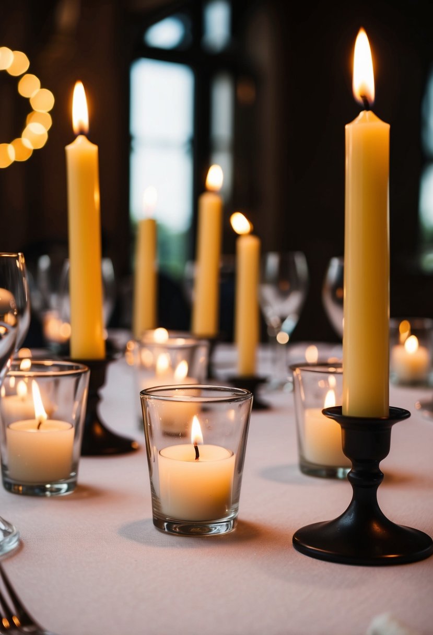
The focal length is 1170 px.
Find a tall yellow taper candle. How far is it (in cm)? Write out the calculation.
Position in the image: (364, 251)
Opposite edges: (361, 29), (371, 416)
Span in pixels = √((371 - 361)² + (416 - 29)²) = 387 px
Actual span ≈ 21.3 cm
Distance from the camera = focal length × actual span / span in pixels = 1170 × 21.3 / 387 = 64.4 cm
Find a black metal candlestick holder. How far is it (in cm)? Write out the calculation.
Position in the image: (94, 422)
Opposite edges: (93, 359), (105, 455)
Span in pixels = √((105 - 93)² + (455 - 359)²) = 97 px
Actual span ≈ 7.2 cm
Distance from the camera = focal length × actual span / span in pixels = 1170 × 7.2 / 97 = 86.8 cm
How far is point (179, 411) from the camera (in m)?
0.680
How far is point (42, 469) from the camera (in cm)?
75.6
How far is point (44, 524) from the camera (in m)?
0.696
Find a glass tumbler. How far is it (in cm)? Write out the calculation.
Position in the image: (196, 455)
Opposite edges: (195, 535), (197, 384)
Span in pixels = √((197 - 195)² + (535 - 384)²) = 151 px
Actual span ≈ 8.8 cm
Distance from the camera = focal length × actual span / span in pixels = 1170 × 8.8 / 151 = 68.2 cm
